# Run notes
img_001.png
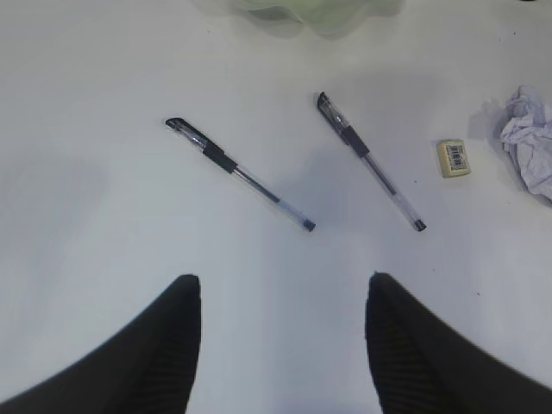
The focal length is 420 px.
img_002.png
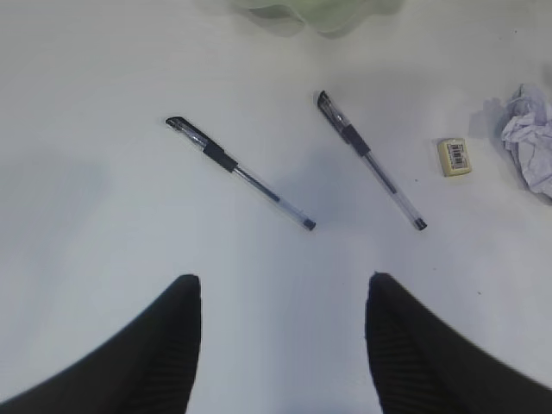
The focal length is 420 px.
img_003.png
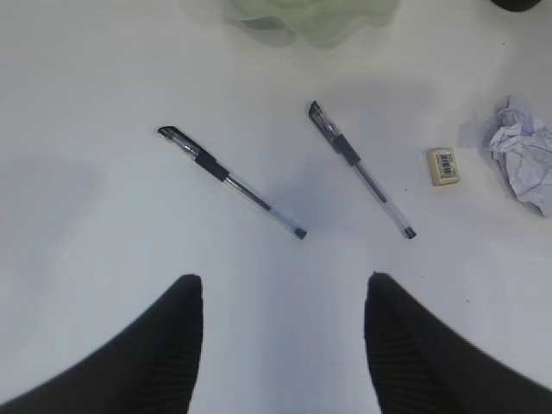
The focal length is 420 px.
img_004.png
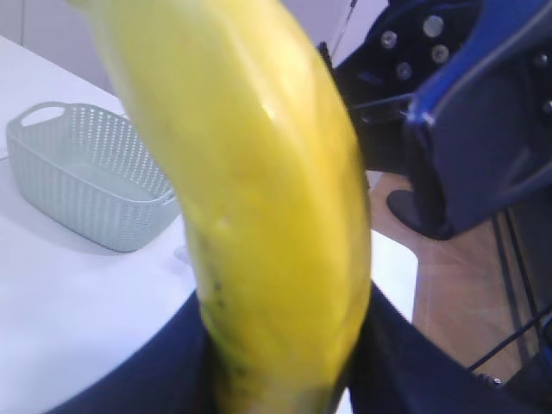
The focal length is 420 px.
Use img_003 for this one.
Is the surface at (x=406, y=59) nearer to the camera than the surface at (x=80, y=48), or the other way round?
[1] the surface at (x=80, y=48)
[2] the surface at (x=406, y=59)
1
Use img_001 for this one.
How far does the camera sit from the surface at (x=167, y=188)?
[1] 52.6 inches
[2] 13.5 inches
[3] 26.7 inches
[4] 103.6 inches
2
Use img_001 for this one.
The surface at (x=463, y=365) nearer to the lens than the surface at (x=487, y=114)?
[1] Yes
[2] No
1
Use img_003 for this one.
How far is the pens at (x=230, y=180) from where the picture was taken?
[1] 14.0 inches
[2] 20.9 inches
1
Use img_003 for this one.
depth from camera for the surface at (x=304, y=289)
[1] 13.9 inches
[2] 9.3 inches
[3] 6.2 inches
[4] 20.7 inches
1
